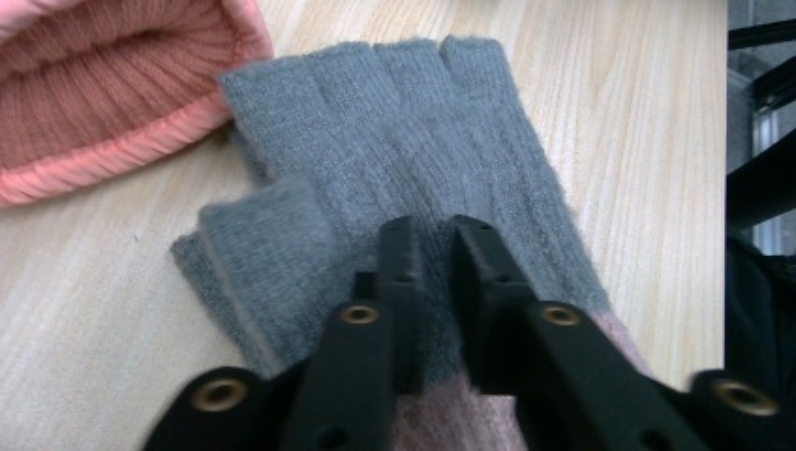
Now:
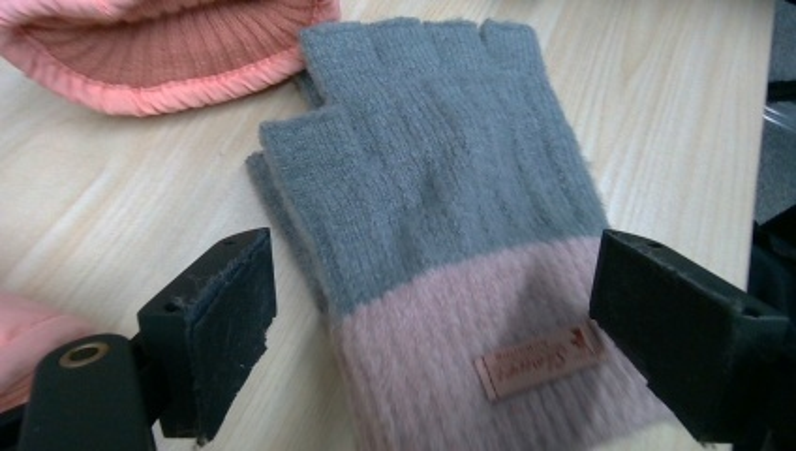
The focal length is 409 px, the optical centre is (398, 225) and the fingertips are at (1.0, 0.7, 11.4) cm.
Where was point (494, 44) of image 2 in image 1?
[459, 67]
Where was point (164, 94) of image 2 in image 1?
[39, 176]
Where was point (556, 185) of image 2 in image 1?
[538, 250]
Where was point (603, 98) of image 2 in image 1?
[576, 116]
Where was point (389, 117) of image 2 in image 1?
[350, 184]
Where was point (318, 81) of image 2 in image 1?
[254, 143]
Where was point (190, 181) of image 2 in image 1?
[98, 282]
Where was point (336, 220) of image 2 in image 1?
[309, 335]
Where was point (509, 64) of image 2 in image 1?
[479, 93]
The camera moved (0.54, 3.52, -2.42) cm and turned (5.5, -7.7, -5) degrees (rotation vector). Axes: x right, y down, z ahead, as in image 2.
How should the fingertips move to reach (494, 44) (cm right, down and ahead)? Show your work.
Match in image 1: (459, 67)
Lens distortion: small
Corrected for the turn = (459, 67) rotated by (-5.5, 7.7, 5) degrees = (526, 115)
Disparity in y = 115 - 44 = 71 px
Pixels from centre = 115 - 225 = -110 px
Depth = (focal length · move down - pixels from centre · move ahead) / disparity = (409 · 3.52 - (-110) · (-2.42)) / 71 = (1439.68 - 266.2) / 71 = 1173.48 / 71 = 16.5 cm
Right of the camera = (x - centre x) · depth / focal length = (494 - 398) · 16.5 / 409 = 3.9 cm
Down from the camera = (y - centre y) · depth / focal length = (44 - 225) · 16.5 / 409 = -7.3 cm
Offset = (right, down, depth) - fingertips = (3.9, -7.3, 16.5) - (1.0, 0.7, 11.4) = (2.9, -8.0, 5.1) cm
Is that point where the fingertips would close? no
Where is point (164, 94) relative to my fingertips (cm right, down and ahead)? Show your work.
Match in image 1: (39, 176)
Lens distortion: small
Corrected for the turn = (39, 176) rotated by (-5.5, 7.7, 5) degrees = (132, 193)
Disparity in y = 193 - 94 = 99 px
Pixels from centre = 193 - 225 = -32 px
Depth = (focal length · move down - pixels from centre · move ahead) / disparity = (409 · 3.52 - (-32) · (-2.42)) / 99 = (1439.68 - 77.44) / 99 = 1362.24 / 99 = 13.8 cm
Right of the camera = (x - centre x) · depth / focal length = (164 - 398) · 13.8 / 409 = -7.9 cm
Down from the camera = (y - centre y) · depth / focal length = (94 - 225) · 13.8 / 409 = -4.4 cm
Offset = (right, down, depth) - fingertips = (-7.9, -4.4, 13.8) - (1.0, 0.7, 11.4) = (-8.9, -5.1, 2.4) cm
Is that point where the fingertips would close? no
